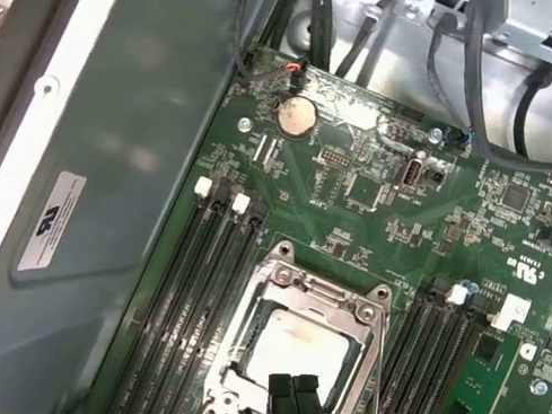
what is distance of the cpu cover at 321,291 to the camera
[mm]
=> 227 millimeters
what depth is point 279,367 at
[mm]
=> 222 millimeters
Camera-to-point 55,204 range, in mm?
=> 125 millimeters
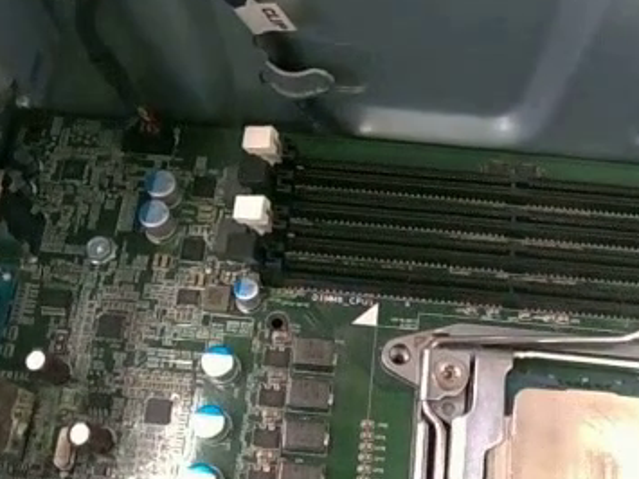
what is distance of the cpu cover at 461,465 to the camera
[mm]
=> 163 millimeters
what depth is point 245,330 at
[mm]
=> 184 millimeters
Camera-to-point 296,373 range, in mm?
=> 176 millimeters
